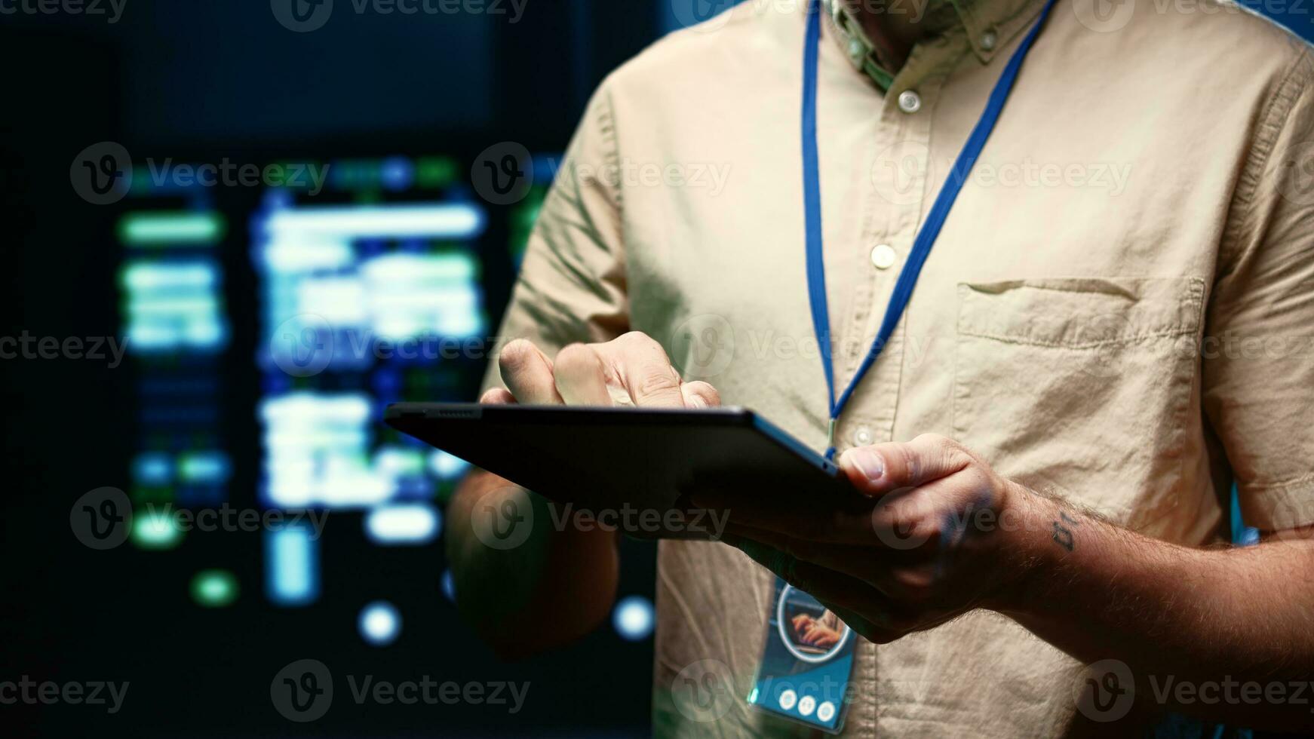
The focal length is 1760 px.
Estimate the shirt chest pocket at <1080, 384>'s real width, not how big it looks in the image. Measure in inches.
4.9 inches
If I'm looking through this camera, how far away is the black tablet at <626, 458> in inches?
31.6 inches
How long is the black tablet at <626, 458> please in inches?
8.3 inches
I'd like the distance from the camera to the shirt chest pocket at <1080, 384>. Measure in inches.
37.6 inches
